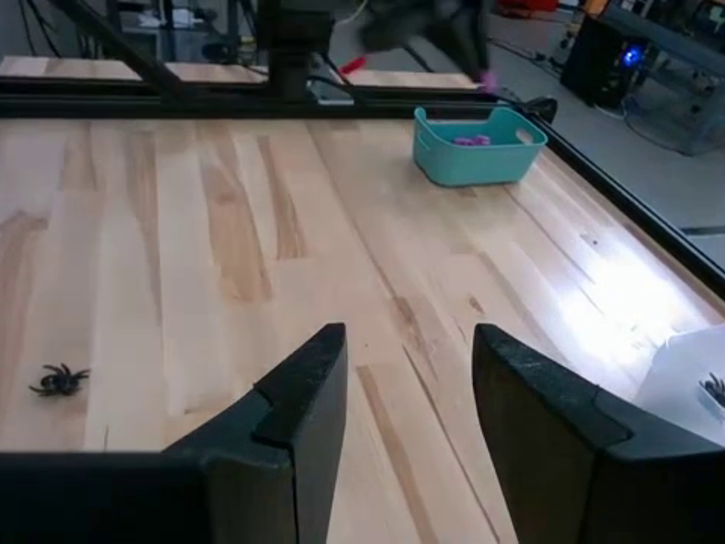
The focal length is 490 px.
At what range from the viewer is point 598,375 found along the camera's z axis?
394 mm

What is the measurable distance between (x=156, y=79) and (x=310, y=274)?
1.106 feet

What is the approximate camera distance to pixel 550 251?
0.517m

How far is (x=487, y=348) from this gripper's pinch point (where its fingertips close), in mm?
18

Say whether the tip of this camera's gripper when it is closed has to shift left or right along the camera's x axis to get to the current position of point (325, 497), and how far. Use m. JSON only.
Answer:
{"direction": "left", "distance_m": 0.019}

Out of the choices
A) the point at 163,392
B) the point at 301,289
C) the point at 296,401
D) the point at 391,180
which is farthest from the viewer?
the point at 391,180

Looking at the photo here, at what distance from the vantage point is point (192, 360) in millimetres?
351

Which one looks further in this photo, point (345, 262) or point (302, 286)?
point (345, 262)

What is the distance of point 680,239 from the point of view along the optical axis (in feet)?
1.778

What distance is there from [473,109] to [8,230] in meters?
0.606

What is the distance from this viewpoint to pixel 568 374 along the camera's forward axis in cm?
8.1

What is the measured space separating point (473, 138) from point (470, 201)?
0.123m

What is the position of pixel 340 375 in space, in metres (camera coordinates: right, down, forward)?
(-0.004, 0.019, 0.090)

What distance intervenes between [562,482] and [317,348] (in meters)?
0.046

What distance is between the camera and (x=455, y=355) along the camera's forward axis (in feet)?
1.277

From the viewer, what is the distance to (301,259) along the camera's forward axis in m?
0.451

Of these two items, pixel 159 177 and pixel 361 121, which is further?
pixel 361 121

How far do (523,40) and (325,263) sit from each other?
483.7 centimetres

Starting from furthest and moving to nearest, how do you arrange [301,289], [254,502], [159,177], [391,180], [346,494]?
[391,180] > [159,177] > [301,289] > [346,494] > [254,502]

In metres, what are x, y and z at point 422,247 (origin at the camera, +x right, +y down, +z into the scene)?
(0.060, -0.025, 0.491)

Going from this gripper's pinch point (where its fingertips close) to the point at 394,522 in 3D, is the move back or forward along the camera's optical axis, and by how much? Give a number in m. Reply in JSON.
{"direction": "forward", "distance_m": 0.177}

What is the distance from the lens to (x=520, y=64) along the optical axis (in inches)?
159.84

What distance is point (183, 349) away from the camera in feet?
1.171

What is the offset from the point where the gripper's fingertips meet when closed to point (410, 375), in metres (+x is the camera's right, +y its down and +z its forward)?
(0.023, 0.059, 0.260)

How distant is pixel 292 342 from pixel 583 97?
3.851m

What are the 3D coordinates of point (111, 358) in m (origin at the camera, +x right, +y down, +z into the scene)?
(-0.174, 0.060, 0.343)

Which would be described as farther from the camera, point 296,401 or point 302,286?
point 302,286
